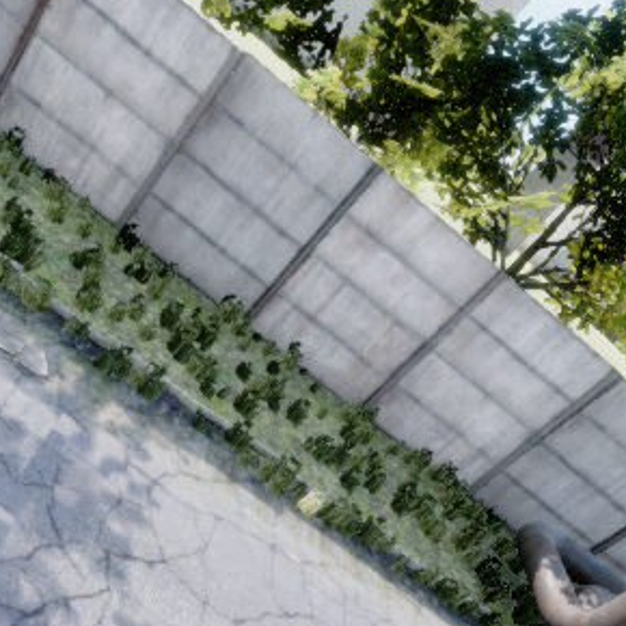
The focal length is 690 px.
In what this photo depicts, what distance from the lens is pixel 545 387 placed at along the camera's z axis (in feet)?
44.2

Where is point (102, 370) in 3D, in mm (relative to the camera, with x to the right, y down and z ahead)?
(-2742, 761, 8627)

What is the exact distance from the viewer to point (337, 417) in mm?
12884

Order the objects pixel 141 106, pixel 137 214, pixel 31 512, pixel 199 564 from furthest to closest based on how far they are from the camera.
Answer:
pixel 137 214
pixel 141 106
pixel 199 564
pixel 31 512

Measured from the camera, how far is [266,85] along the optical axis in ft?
38.0

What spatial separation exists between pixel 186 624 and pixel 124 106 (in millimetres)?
8509

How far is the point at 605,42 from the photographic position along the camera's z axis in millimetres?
15271

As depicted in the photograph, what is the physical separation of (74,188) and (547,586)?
1019cm

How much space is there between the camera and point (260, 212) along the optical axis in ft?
40.5

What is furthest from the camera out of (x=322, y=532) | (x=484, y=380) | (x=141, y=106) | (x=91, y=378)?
(x=484, y=380)

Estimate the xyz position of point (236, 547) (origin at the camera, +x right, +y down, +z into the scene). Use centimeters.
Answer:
(-92, 278, 785)

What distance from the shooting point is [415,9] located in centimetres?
1465

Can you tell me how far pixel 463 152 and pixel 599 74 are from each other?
12.6 feet

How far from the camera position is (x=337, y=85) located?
50.5 ft

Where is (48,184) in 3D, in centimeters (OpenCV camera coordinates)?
(-460, -218, 1173)

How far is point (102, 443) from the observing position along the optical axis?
7581mm

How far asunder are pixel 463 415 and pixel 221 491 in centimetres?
657

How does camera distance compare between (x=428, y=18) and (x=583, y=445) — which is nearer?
(x=583, y=445)

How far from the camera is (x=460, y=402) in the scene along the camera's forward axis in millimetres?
13602

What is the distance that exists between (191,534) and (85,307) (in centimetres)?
366

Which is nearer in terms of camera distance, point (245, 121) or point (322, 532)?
point (322, 532)

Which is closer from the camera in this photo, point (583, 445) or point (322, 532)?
point (322, 532)

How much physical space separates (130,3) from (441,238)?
6.32m
